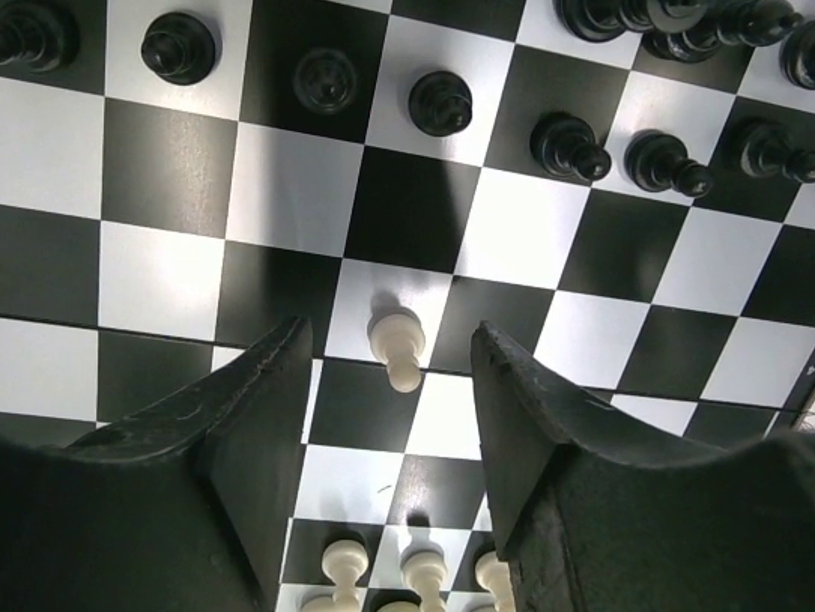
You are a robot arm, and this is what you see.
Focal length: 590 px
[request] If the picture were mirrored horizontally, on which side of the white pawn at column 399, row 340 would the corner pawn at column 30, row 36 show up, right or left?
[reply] right
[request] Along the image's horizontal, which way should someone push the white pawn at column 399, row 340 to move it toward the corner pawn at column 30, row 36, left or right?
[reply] left
